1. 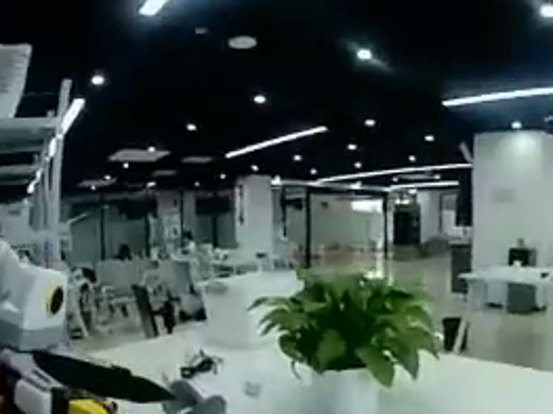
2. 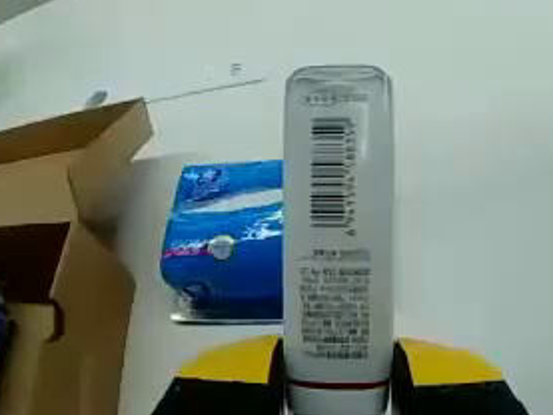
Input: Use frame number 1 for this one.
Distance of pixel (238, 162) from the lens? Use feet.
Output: 23 ft.
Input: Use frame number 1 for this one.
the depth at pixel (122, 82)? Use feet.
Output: 14 ft.
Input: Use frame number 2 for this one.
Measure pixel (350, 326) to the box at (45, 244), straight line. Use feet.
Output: 1 ft.
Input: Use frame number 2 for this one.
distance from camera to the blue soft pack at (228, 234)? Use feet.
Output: 1 ft.
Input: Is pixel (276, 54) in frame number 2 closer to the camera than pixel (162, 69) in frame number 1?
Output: Yes.
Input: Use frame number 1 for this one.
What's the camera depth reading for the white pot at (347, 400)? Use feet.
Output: 3 ft.
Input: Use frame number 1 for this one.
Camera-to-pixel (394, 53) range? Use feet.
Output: 11 ft.
